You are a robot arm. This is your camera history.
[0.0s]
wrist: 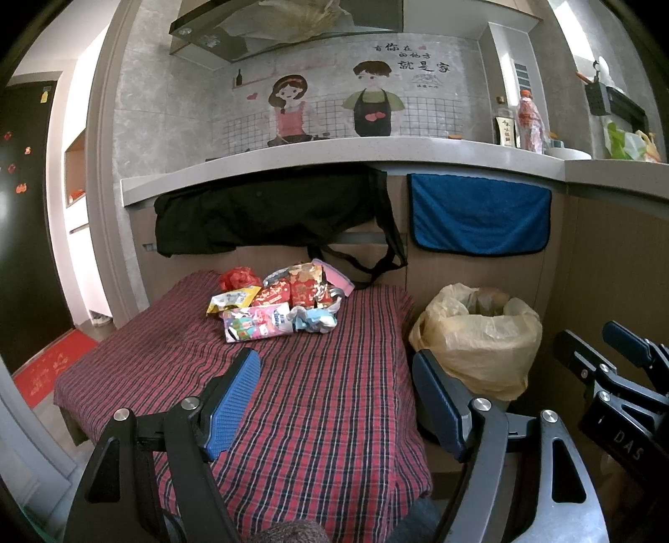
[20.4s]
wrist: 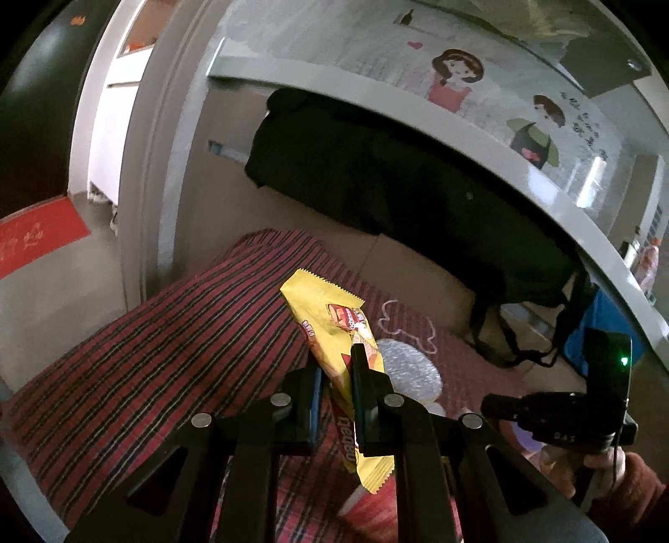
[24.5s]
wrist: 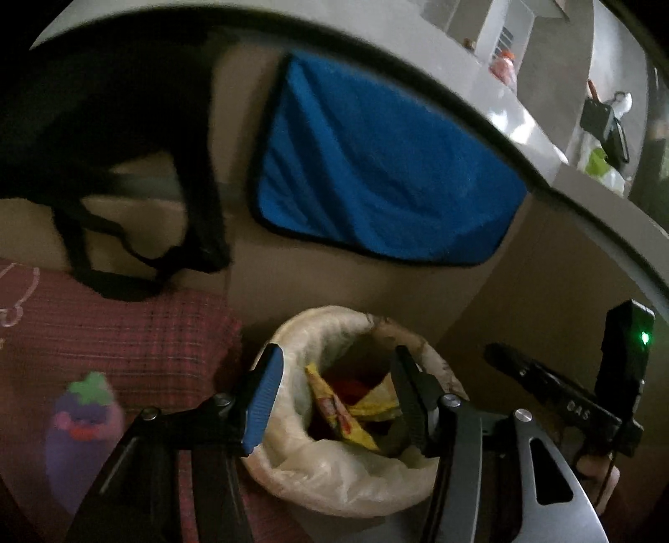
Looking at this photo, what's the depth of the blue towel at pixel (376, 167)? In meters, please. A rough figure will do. Roughly 0.22 m.
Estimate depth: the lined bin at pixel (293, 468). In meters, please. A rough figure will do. Roughly 0.15 m.
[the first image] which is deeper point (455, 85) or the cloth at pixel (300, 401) Point (455, 85).
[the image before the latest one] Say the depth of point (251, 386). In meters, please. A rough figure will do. Roughly 0.21 m.
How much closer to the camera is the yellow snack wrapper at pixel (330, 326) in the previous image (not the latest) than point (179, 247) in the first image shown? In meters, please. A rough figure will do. 0.52 m.
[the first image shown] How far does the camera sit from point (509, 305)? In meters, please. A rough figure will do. Roughly 0.42 m.
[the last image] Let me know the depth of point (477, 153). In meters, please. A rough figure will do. Roughly 0.23 m.
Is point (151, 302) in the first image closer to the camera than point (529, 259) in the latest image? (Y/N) N.
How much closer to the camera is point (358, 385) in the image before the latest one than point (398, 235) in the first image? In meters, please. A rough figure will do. 0.41 m.
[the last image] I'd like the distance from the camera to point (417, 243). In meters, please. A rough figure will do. Roughly 0.29 m.
